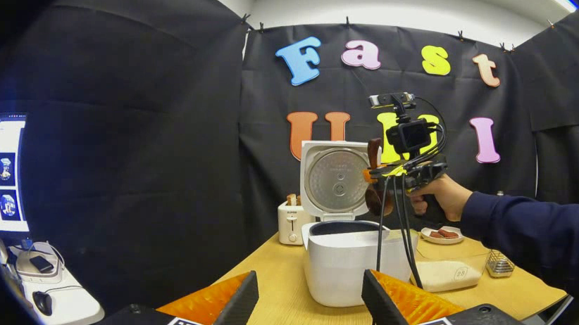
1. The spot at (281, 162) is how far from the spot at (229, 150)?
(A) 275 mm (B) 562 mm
(A)
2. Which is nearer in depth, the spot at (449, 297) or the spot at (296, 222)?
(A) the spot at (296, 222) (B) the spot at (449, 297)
(B)
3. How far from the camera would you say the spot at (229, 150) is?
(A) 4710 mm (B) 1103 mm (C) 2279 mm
(B)
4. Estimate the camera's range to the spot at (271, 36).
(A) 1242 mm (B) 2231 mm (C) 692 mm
(A)
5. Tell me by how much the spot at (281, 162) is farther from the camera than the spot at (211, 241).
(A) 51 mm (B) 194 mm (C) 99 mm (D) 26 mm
(B)
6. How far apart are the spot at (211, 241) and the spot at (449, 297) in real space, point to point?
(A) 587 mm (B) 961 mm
(B)
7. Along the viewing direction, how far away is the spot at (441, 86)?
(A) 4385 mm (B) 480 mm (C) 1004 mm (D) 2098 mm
(C)
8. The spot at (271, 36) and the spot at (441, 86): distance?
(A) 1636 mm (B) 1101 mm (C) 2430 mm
(B)
